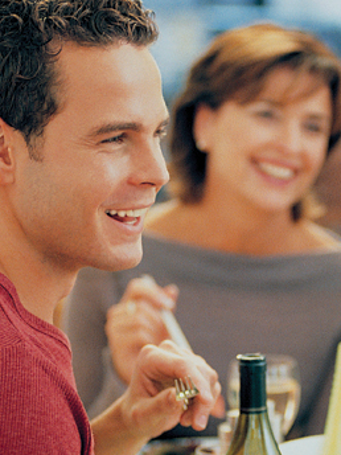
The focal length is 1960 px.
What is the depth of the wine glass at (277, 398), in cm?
249.5
